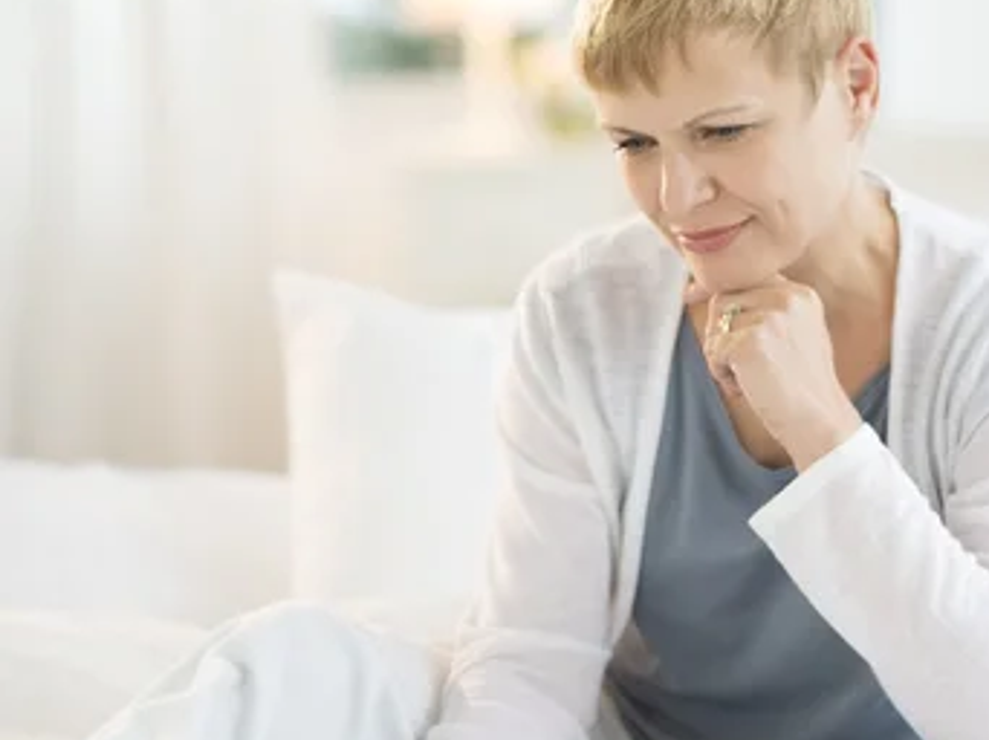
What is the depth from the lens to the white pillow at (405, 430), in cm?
267.2
